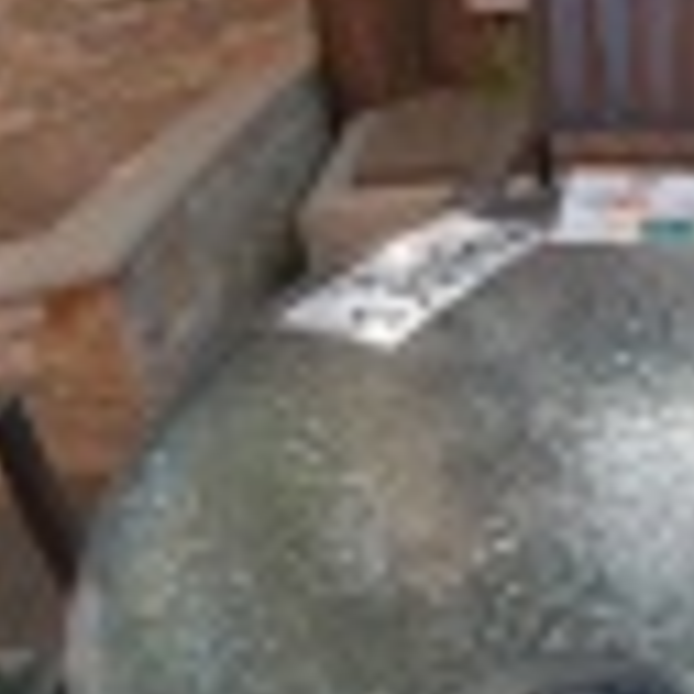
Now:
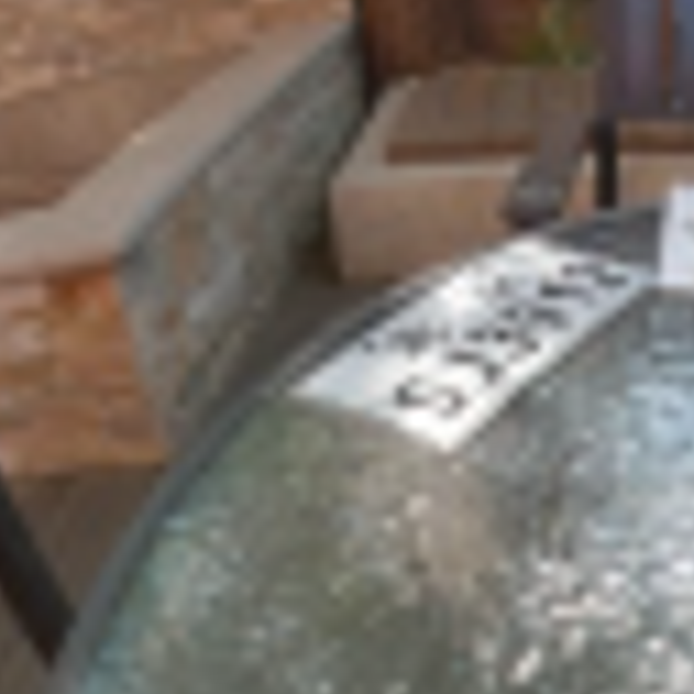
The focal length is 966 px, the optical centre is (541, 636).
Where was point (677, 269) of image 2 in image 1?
[570, 229]
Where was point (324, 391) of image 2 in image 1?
[296, 321]
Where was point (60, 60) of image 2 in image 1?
[38, 103]
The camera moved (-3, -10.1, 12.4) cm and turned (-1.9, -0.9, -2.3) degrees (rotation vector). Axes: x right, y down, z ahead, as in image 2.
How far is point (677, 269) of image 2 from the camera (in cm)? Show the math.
Same point in image 1: (570, 229)
Lens distortion: too large to triangulate
Estimated depth ≈ 47.6 cm
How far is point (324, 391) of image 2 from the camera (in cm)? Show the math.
Same point in image 1: (296, 321)
Lens distortion: too large to triangulate
Estimated depth ≈ 40.5 cm
